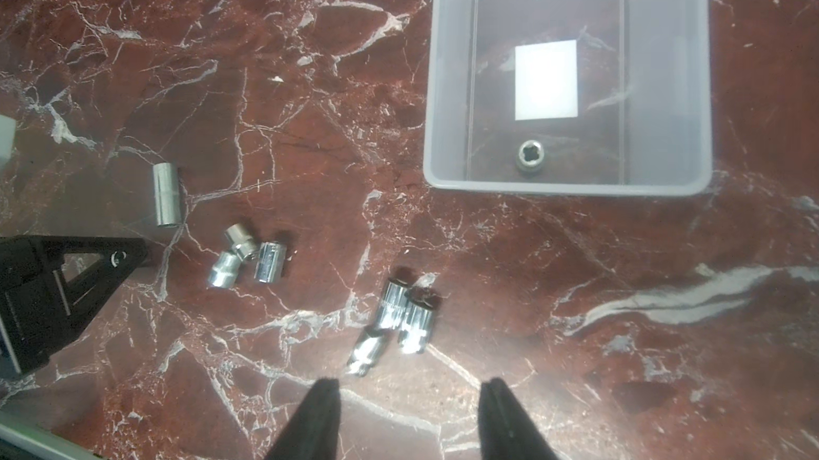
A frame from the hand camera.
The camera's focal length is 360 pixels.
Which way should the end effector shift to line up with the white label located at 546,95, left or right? Right
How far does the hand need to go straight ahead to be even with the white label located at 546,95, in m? 0.159 metres
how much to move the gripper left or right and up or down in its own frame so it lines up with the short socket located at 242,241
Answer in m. Left by 0.121 metres, down by 0.055 metres
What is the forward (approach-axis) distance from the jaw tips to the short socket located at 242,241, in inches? 6.0 inches
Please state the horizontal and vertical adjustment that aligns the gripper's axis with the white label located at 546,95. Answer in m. Right by 0.084 metres, up by 0.042 metres
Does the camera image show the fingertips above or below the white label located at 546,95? Below
